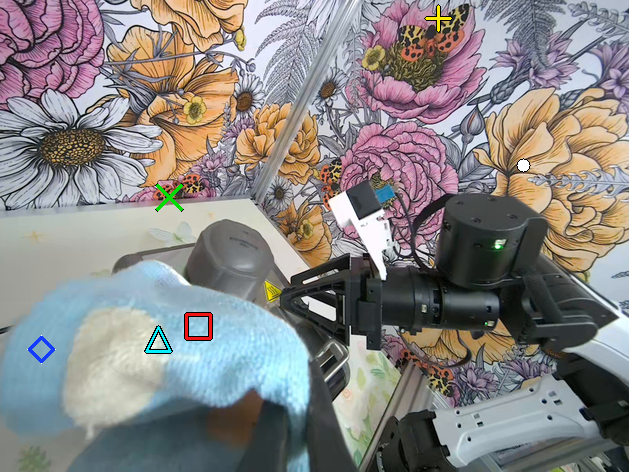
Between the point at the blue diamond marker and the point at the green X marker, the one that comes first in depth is the point at the blue diamond marker.
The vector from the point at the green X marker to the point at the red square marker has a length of 30.9 in.
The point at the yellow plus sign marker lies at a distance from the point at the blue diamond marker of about 33.5 in.
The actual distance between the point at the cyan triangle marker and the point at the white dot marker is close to 29.1 in.
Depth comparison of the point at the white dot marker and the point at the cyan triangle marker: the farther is the point at the white dot marker.
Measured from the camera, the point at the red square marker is 3.0 in away.
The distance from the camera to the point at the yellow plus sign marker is 25.1 in.
